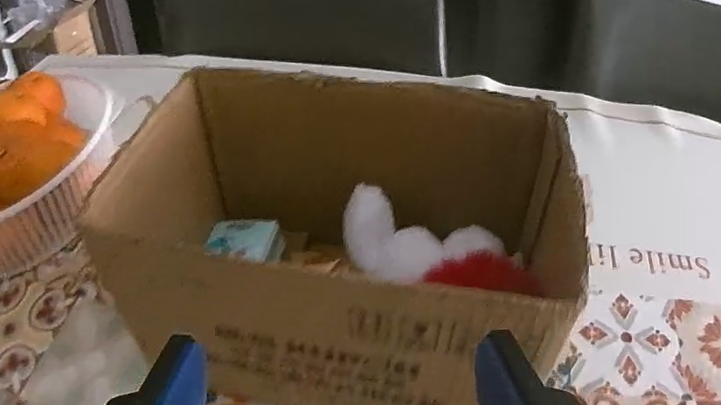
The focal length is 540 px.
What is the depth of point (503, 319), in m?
0.201
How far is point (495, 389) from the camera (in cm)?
10.2
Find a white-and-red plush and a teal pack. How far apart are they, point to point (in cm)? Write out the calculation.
White-and-red plush: at (418, 253), depth: about 31.5 cm
Teal pack: at (242, 238), depth: about 37.2 cm
Gap in the image plane: about 11.4 cm
Depth gap = 37.2 - 31.5 = 5.7 cm
Total distance = sqrt(gap in the image plane^2 + depth gap^2) = sqrt(11.4^2 + 5.7^2) = 12.7 cm
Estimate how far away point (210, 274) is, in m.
0.229
